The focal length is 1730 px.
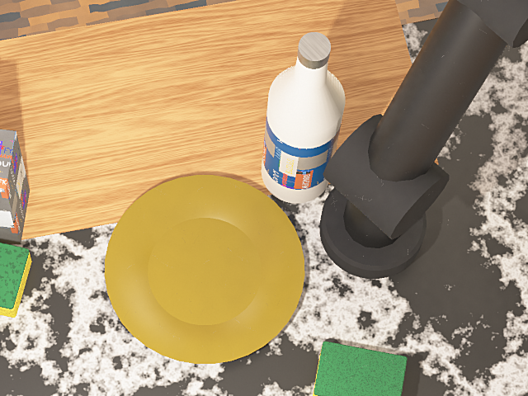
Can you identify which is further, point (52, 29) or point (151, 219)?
point (52, 29)

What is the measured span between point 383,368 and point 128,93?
0.419 meters

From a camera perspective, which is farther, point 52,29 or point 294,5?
point 52,29

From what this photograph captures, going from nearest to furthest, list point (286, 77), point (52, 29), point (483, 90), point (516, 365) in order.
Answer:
point (286, 77) → point (516, 365) → point (483, 90) → point (52, 29)

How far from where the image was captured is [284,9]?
1948mm

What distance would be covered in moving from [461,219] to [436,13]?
89.9 centimetres

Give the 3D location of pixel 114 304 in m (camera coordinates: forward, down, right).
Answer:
(1.797, 0.110, -0.156)

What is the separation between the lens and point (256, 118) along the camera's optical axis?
74.71 inches

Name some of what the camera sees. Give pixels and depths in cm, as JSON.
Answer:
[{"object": "bottle", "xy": [302, 124], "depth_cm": 168.1}]

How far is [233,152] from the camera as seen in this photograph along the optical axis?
6.173 feet

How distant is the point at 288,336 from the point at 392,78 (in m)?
0.322

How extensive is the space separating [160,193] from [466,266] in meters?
0.336

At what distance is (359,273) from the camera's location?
5.972 feet

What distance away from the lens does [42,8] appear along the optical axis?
268.1 cm

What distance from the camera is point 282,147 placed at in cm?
173.7

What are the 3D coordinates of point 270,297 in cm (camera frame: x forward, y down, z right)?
(181.2, 10.4, 0.6)

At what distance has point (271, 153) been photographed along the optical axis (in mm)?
1776

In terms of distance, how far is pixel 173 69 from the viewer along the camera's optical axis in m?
1.915
